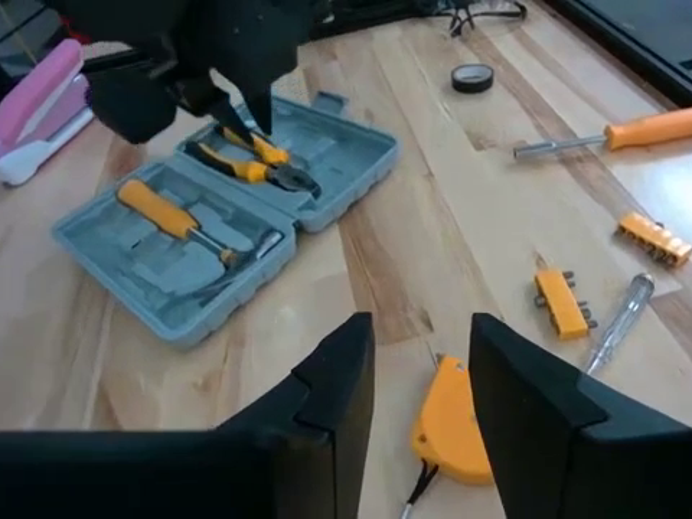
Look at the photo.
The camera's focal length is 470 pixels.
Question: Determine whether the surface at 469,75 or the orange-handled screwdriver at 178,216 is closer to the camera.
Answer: The orange-handled screwdriver at 178,216.

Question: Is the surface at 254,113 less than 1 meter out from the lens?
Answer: Yep.

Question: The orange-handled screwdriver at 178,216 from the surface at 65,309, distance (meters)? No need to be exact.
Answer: 0.11 meters.

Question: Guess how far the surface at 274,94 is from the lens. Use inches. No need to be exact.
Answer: 22 inches.

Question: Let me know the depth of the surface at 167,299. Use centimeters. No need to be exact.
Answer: 36 centimeters.

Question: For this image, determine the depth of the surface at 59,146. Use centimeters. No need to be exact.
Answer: 56 centimeters.

